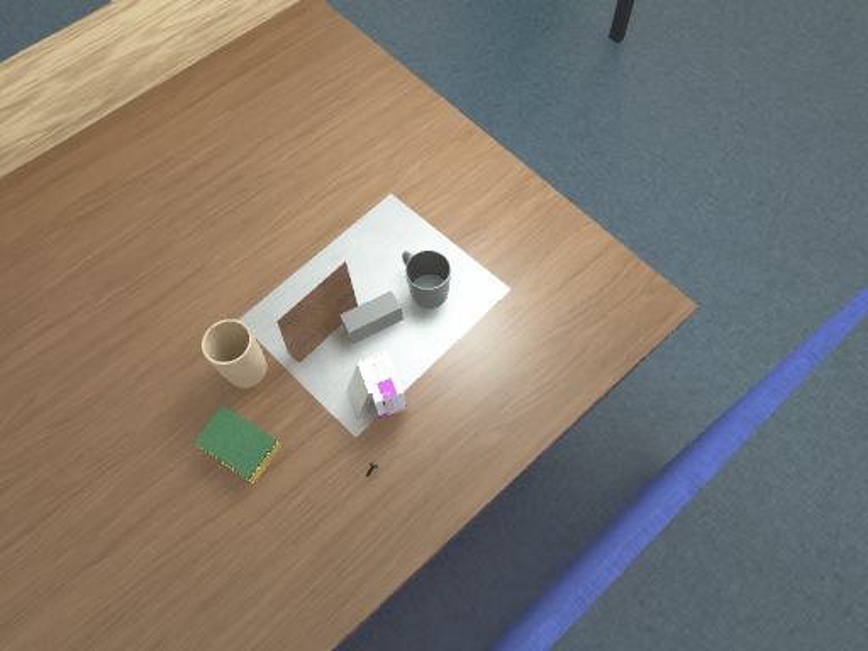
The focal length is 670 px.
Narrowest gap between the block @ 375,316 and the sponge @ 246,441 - 20.4 cm
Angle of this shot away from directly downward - 26°
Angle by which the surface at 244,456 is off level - 0°
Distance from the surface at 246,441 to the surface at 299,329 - 19.0 cm
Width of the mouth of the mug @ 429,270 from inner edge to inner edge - 7.2 cm
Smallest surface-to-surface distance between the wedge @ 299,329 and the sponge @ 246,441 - 12.8 cm
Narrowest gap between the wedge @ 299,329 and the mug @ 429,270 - 8.9 cm
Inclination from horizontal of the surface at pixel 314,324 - 90°
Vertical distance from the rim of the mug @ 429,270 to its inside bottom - 7.1 cm
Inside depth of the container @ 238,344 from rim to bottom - 11.0 cm
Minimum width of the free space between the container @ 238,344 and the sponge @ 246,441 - 4.1 cm
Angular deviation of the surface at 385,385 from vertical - 90°
